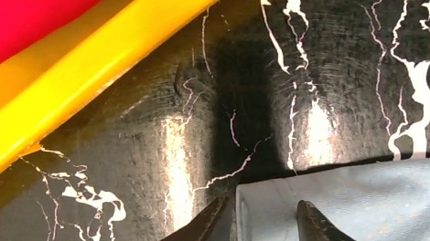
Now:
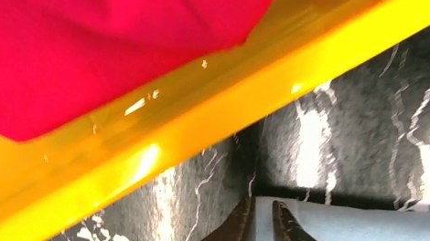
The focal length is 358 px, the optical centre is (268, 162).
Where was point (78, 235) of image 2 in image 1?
[63, 194]
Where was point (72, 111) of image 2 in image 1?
[23, 29]
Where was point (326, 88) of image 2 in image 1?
[296, 9]
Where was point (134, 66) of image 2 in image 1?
out of view
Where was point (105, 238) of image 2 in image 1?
[91, 195]
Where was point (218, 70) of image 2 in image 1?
hidden
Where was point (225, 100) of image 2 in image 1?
out of view
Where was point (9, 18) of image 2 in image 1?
out of view
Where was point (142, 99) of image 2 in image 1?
hidden
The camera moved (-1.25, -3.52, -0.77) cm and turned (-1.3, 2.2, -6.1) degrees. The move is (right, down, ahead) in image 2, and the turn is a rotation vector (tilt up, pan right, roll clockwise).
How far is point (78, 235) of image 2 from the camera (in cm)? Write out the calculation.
Match in image 1: (63, 194)
Lens distortion: small
Without the rotation = (63, 194) rotated by (1.3, -2.2, 6.1) degrees = (43, 163)
Disparity in y = 163 - 235 = -72 px
Pixels from centre = 163 - 162 = 1 px
Depth = (focal length × move down - pixels from centre × move ahead) / disparity = (358 × (-3.52) - 1 × (-0.77)) / (-72) = (-1260.16 - (-0.77)) / (-72) = -1259.39 / (-72) = 17.5 cm
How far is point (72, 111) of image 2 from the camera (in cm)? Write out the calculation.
Match in image 1: (23, 29)
Lens distortion: small
Without the rotation = (23, 29) rotated by (1.3, -2.2, 6.1) degrees = (16, -11)
Disparity in y = -11 - 111 = -122 px
Pixels from centre = -11 - 162 = -173 px
Depth = (focal length × move down - pixels from centre × move ahead) / disparity = (358 × (-3.52) - (-173) × (-0.77)) / (-122) = (-1260.16 - 133.21) / (-122) = -1393.37 / (-122) = 11.4 cm
